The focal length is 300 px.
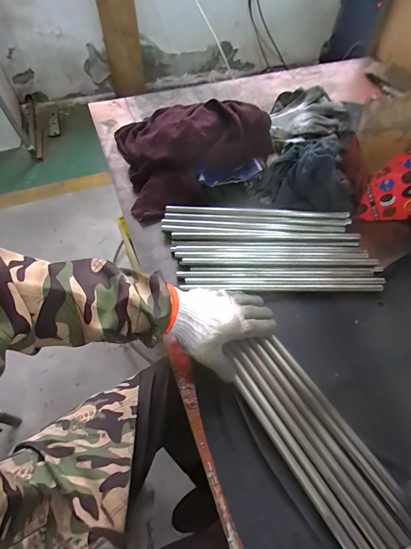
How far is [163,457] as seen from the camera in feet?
3.061

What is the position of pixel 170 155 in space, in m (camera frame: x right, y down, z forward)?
(-0.071, -0.243, 0.620)

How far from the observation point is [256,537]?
0.351 m

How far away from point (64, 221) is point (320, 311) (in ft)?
4.753

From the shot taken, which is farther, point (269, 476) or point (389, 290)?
point (389, 290)

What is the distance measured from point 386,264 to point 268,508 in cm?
44.5

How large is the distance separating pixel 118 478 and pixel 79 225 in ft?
4.462

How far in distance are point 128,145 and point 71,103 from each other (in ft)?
5.725

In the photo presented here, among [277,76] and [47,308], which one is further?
[277,76]

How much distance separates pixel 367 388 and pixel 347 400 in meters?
0.036

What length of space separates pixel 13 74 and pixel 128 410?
2.195 m

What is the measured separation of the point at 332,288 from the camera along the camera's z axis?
534 millimetres

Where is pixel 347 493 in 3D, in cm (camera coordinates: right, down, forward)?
(17.2, 26.6, 36.9)

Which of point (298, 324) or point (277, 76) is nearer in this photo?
point (298, 324)

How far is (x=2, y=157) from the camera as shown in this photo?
1712mm

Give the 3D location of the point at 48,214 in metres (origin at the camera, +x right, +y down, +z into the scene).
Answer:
(-0.809, -0.308, 1.556)

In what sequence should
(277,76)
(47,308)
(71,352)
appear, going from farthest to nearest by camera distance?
1. (71,352)
2. (277,76)
3. (47,308)

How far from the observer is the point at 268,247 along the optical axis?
1.853ft

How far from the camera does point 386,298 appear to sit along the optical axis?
1.730 feet

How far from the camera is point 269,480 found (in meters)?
0.376

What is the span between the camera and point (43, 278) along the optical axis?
0.309 metres

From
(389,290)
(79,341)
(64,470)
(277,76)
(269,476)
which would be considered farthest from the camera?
(277,76)

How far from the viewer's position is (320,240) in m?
0.567
